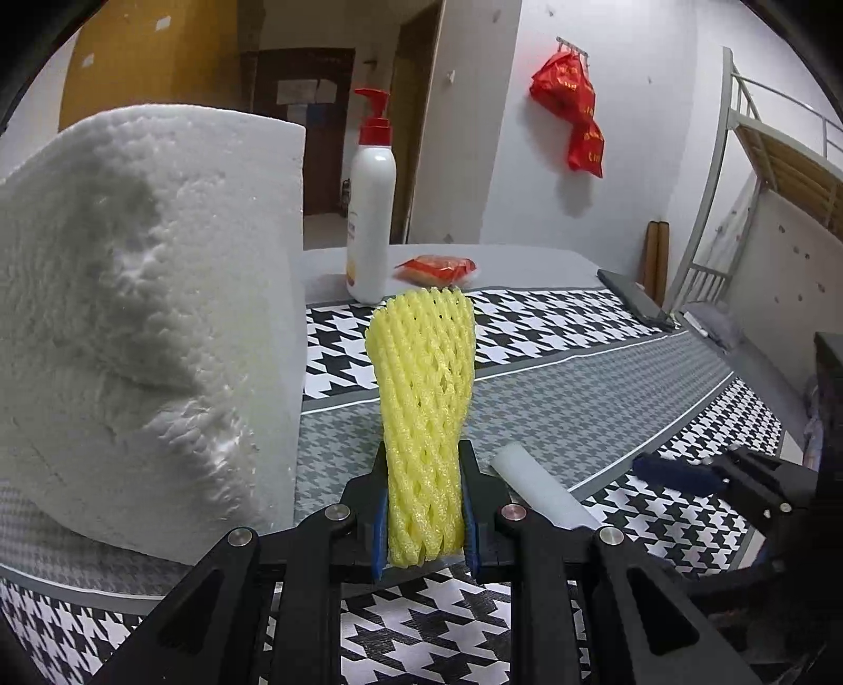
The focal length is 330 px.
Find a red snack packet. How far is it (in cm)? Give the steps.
Pixel: (428, 270)
Endpoints: (395, 267), (475, 273)
Apparent span = sqrt((475 - 395)**2 + (273 - 267)**2) = 80 px
Physical span ~ 8.9 cm
Distance from the camera = focal length * physical span / apparent span = 330 * 8.9 / 80 = 36.7 cm
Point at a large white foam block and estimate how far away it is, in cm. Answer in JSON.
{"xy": [153, 343], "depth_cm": 4.0}
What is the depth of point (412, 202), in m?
1.90
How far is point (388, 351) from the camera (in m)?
0.12
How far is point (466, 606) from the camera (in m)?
0.11
